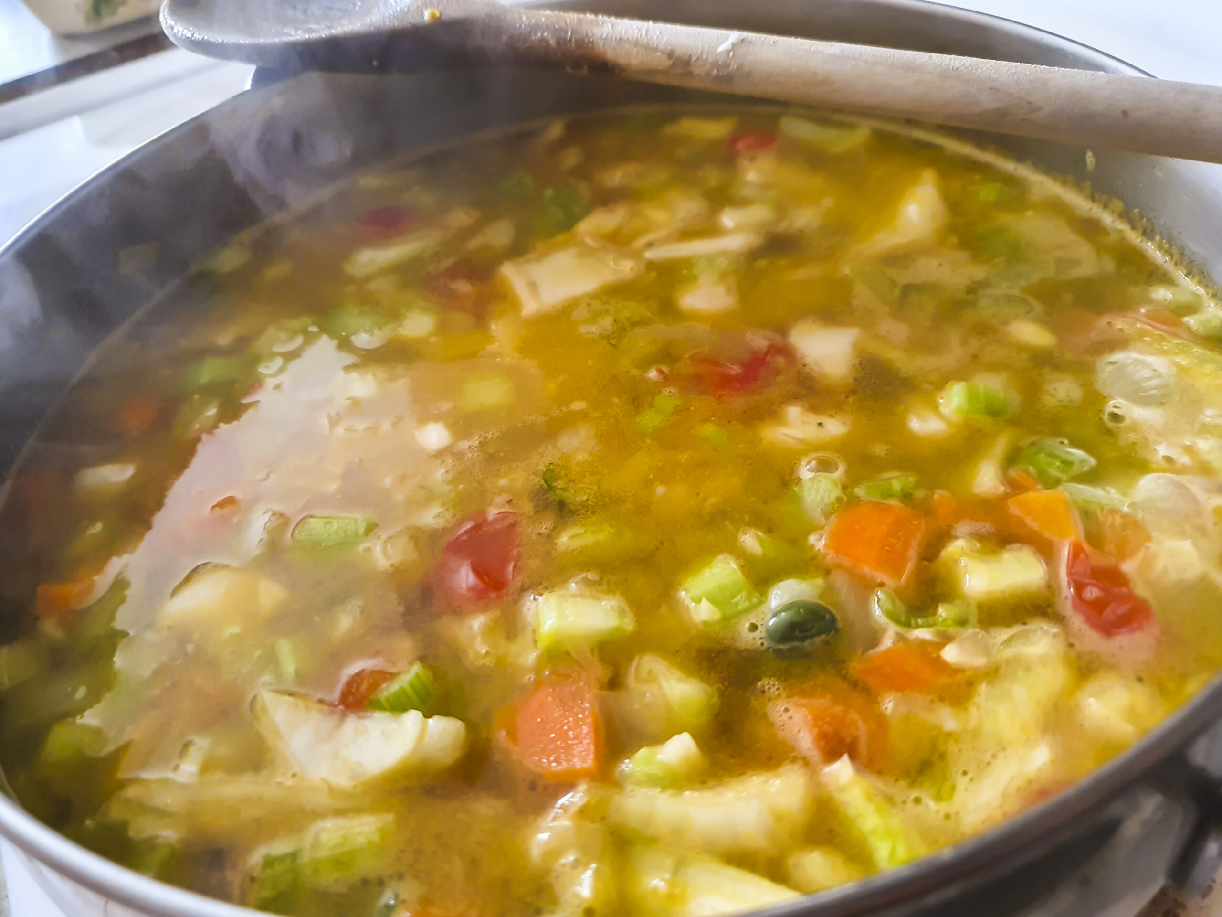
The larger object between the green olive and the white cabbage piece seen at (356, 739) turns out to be the white cabbage piece.
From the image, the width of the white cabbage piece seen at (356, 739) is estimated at 0.013 m.
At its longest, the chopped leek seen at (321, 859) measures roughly 0.025 m.
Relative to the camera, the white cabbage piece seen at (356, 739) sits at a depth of 0.252 m.
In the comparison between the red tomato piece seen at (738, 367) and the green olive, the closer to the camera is the green olive.
